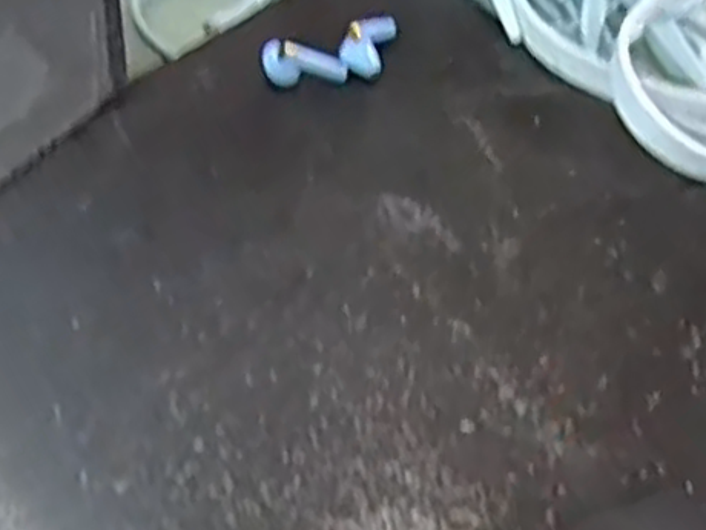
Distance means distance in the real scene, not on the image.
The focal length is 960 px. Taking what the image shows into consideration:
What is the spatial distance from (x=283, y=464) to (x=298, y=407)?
0.020m

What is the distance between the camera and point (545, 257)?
0.341 meters

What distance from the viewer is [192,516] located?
0.913 feet

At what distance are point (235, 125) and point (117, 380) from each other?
0.111 m

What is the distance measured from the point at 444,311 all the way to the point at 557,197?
67 mm

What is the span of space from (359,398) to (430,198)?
8.5 centimetres

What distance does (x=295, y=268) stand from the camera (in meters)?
0.329

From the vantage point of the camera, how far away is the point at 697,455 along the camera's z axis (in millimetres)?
305

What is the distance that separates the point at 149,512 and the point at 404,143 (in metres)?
0.166

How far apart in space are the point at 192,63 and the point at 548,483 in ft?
0.674

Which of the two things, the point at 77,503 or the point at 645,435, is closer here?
the point at 77,503

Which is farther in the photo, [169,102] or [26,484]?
[169,102]

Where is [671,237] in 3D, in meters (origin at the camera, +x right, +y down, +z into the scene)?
(0.115, -0.010, 0.350)

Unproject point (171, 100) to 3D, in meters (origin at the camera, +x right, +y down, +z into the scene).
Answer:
(-0.069, -0.063, 0.362)

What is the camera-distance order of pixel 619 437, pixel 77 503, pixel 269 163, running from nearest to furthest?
pixel 77 503 < pixel 619 437 < pixel 269 163

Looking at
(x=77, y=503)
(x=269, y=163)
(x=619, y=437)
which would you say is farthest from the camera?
(x=269, y=163)

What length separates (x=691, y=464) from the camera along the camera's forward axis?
30.3 cm

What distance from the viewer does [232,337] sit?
31.2cm

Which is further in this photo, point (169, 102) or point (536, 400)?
point (169, 102)

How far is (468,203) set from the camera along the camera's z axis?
0.351m

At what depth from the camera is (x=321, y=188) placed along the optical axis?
0.347 metres

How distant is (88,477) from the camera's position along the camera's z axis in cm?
28.3

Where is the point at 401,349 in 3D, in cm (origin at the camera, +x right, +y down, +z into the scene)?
(1.6, 2.8, 31.6)
